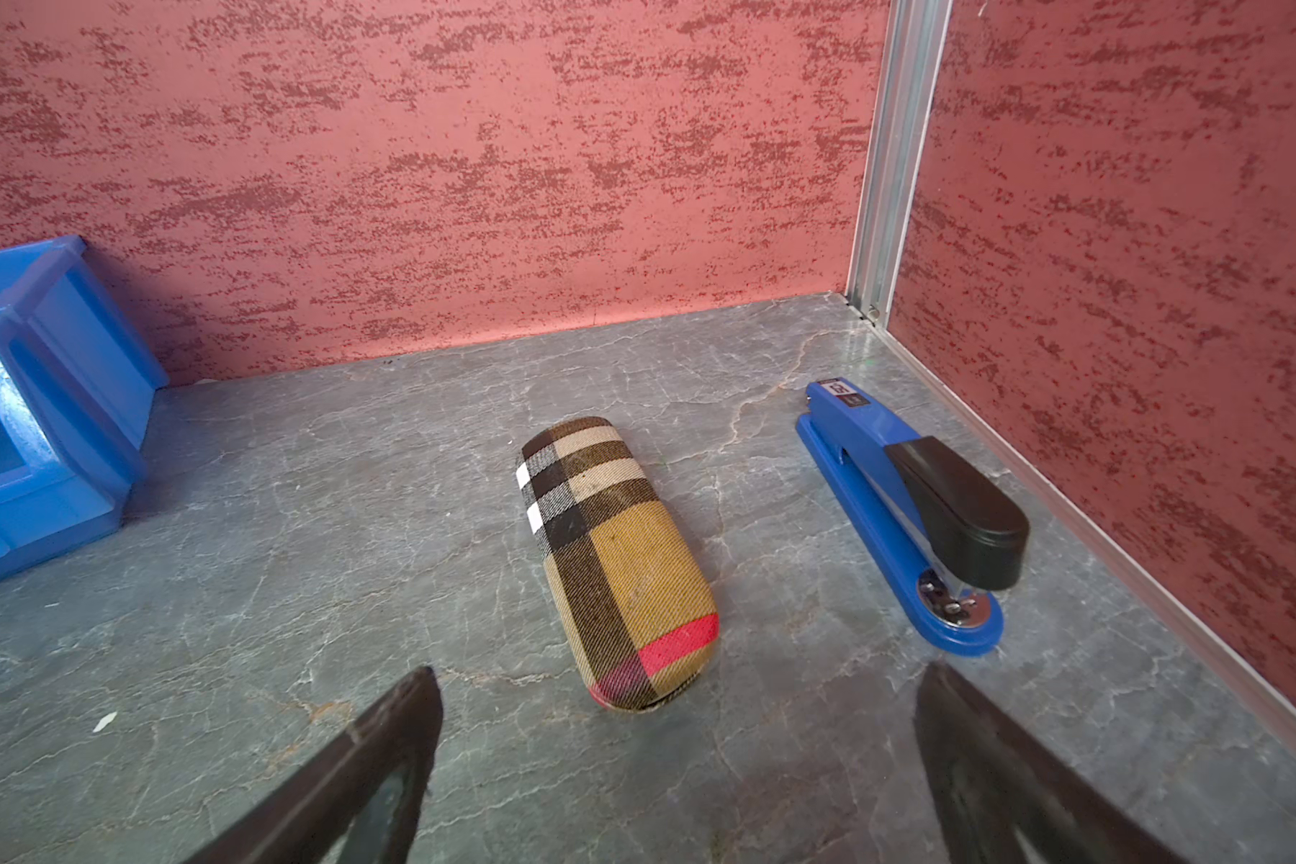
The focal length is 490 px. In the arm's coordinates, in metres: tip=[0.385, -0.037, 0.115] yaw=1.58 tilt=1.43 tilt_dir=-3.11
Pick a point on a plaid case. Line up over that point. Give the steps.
Plaid case: at (633, 598)
Where the gripper would land: below the picture
Offset right in the picture ≈ -0.018 m
Offset up in the picture ≈ 0.071 m
Picture right, in the arm's axes = (cos(yaw), sin(yaw)) = (cos(1.58), sin(1.58)) = (-0.009, 1.000)
Picture up, in the arm's axes = (-sin(yaw), cos(yaw)) = (-1.000, -0.009)
Move = offset right × picture right + offset up × picture up = -0.018 × (-0.009, 1.000) + 0.071 × (-1.000, -0.009) = (-0.071, -0.019) m
Target = tip + move = (0.385, -0.037) + (-0.071, -0.019) = (0.314, -0.056) m
Length of the move = √((-0.071)² + (-0.019)²) = 0.073 m
Already lined up (within 0.02 m)? 0.073 ≥ 0.02, so no
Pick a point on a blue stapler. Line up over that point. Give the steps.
Blue stapler: at (940, 526)
Where the gripper would land: below the picture
Offset right in the picture ≈ 0.104 m
Offset up in the picture ≈ 0.086 m
Picture right, in the arm's axes = (cos(yaw), sin(yaw)) = (cos(1.58), sin(1.58)) = (-0.009, 1.000)
Picture up, in the arm's axes = (-sin(yaw), cos(yaw)) = (-1.000, -0.009)
Move = offset right × picture right + offset up × picture up = 0.104 × (-0.009, 1.000) + 0.086 × (-1.000, -0.009) = (-0.087, 0.103) m
Target = tip + move = (0.385, -0.037) + (-0.087, 0.103) = (0.298, 0.066) m
Length of the move = √((-0.087)² + 0.103²) = 0.135 m
Already lined up (within 0.02 m)? 0.135 ≥ 0.02, so no
